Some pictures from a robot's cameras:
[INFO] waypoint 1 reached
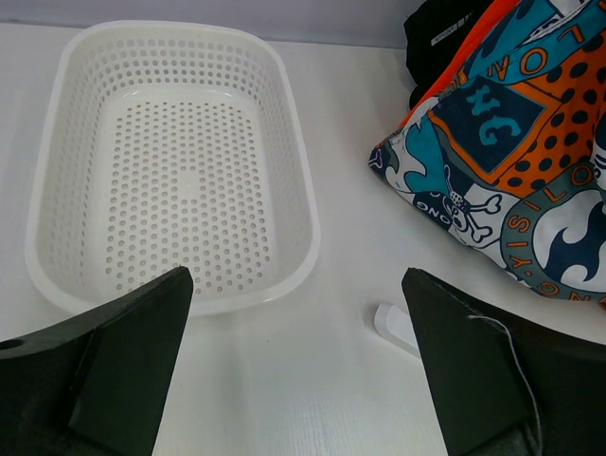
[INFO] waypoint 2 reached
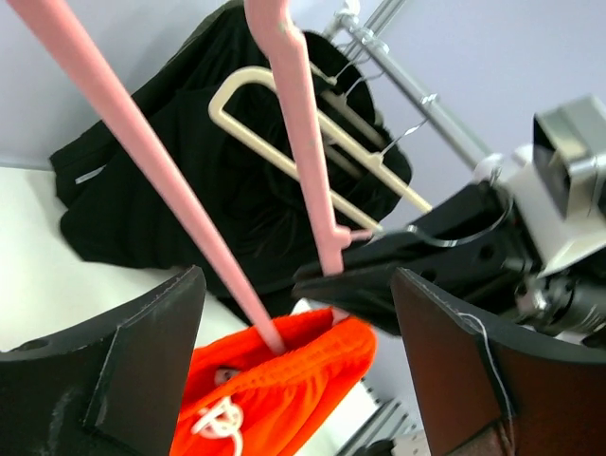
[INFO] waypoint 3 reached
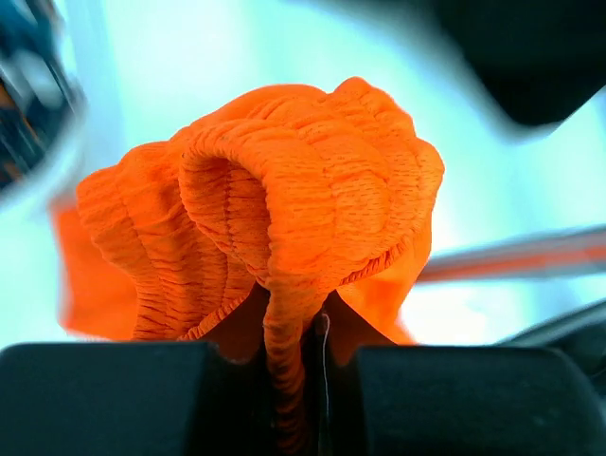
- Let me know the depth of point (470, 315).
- 45.7 cm from the camera.
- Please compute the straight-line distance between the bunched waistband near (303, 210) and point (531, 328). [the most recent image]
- 51.8 cm
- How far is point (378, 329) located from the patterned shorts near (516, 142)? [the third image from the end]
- My estimate is 21.8 cm.
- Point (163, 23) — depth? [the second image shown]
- It's roughly 62.2 cm from the lens.
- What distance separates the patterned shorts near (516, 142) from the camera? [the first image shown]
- I'd estimate 32.3 cm.
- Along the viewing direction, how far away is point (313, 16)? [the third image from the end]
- Depth: 60.3 cm.
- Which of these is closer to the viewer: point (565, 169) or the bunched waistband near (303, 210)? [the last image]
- The closer one is the bunched waistband near (303, 210).
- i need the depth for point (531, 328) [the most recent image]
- The camera is 48.6 cm from point (531, 328).
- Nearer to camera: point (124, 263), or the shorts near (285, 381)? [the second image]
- I'd say the shorts near (285, 381).
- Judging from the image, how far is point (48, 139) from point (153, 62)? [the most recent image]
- I'd say 16.1 cm.
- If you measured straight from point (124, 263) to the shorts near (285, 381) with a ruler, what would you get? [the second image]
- They're about 45.3 cm apart.
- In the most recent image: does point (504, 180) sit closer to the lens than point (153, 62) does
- No
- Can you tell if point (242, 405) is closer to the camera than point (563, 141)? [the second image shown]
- No
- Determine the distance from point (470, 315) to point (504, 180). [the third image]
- ~19.6 cm
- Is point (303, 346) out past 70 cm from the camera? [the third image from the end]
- No
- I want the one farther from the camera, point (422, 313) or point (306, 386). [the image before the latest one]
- That would be point (306, 386).
